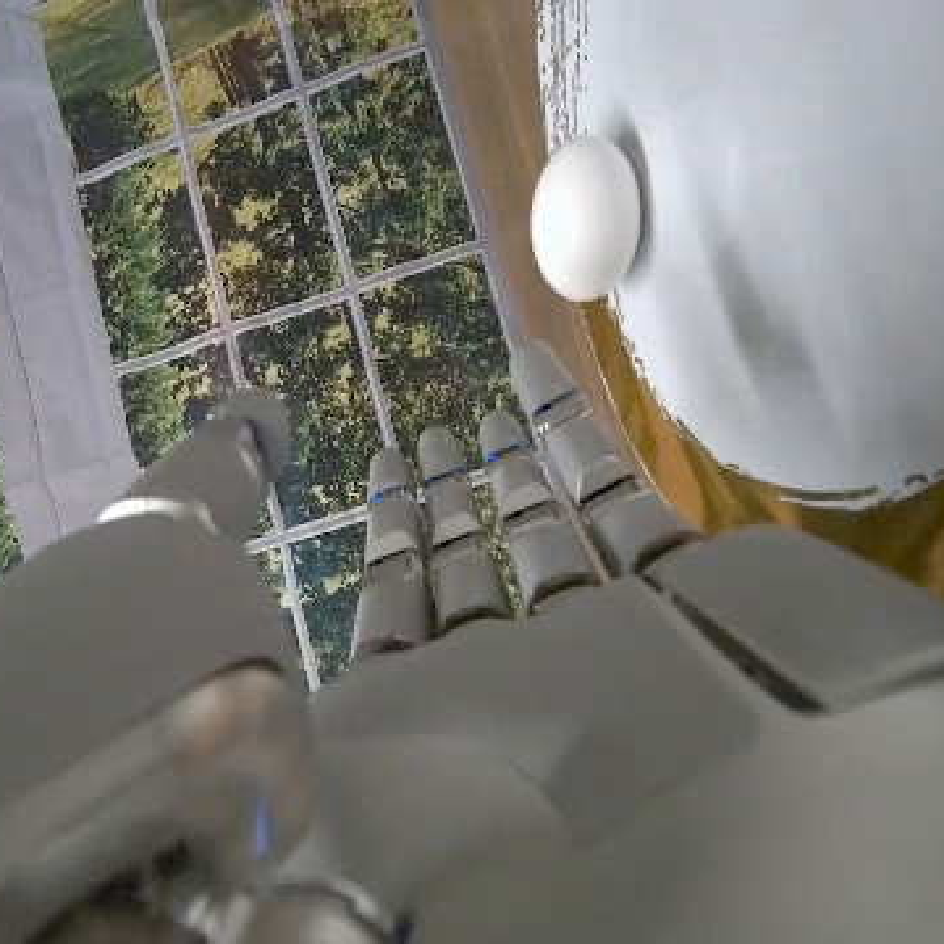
The breadth of the egg is about 4.2 cm.
The segment joining the egg at pixel (586, 216) and the plate at pixel (898, 289) has a length of 12.0 cm.
Comparing the egg with the plate, the object at greater depth is the egg.
